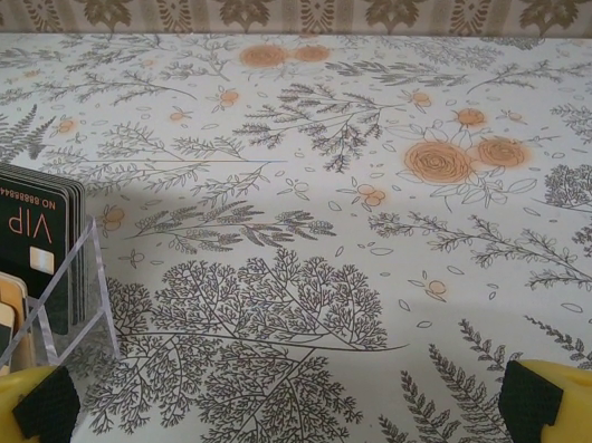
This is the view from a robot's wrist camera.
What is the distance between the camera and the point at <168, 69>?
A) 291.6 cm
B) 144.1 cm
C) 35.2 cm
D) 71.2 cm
C)
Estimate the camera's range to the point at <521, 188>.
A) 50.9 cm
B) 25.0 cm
B)
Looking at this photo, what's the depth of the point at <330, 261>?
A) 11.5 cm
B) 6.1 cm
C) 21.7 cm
C)
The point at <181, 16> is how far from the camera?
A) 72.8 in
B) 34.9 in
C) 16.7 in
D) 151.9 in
C)
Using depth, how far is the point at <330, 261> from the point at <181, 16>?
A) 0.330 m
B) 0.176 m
A)
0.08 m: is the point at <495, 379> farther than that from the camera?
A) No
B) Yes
B)
